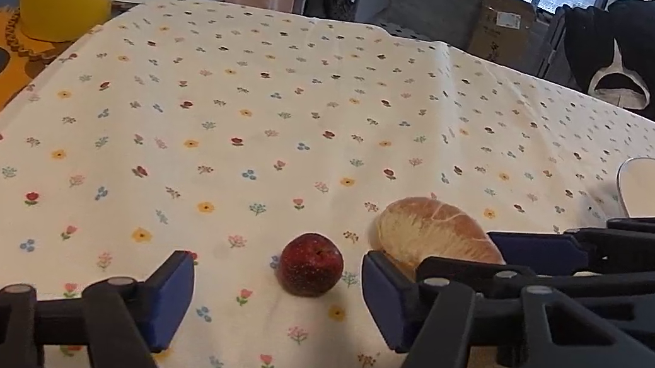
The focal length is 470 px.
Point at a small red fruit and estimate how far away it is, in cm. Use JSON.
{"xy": [311, 272], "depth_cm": 17.9}
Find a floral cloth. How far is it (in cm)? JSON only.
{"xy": [222, 120], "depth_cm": 27.7}
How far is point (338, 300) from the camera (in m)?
0.187
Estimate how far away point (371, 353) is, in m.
0.168
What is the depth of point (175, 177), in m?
0.229
